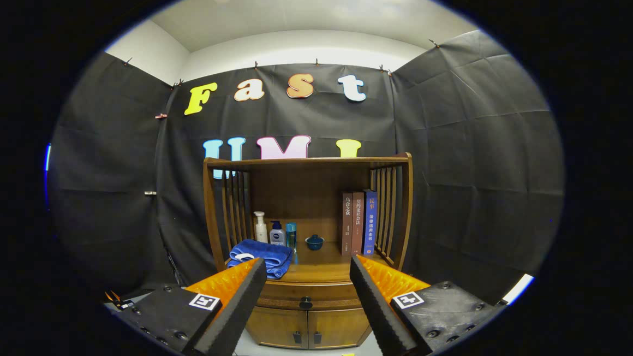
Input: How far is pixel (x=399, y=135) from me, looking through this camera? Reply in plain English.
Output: The camera is separated from pixel (x=399, y=135) by 113 centimetres.
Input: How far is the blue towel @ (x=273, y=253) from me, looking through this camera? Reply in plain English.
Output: The camera is separated from the blue towel @ (x=273, y=253) by 50 centimetres.
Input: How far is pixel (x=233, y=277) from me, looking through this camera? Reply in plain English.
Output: The camera is separated from pixel (x=233, y=277) by 10 centimetres.
